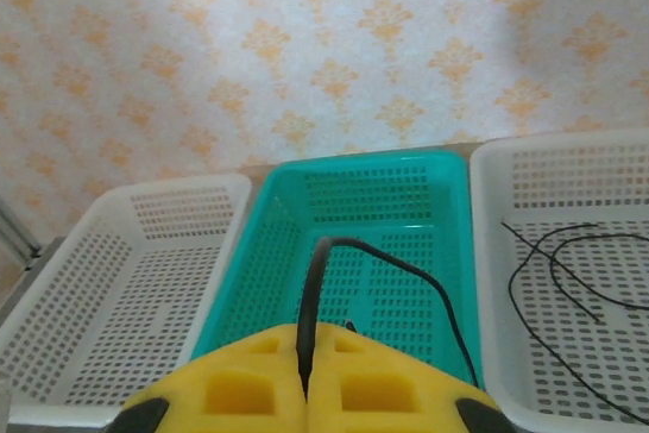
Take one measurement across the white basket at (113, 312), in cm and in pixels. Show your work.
Physical size ~ 36.0 cm
Opposite edges: (34, 423), (220, 175)
Size in pixels = sqrt((220 - 34)**2 + (423 - 175)**2) = 310 px
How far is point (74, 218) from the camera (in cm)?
81.8
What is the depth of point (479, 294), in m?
0.418
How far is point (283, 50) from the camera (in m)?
0.557
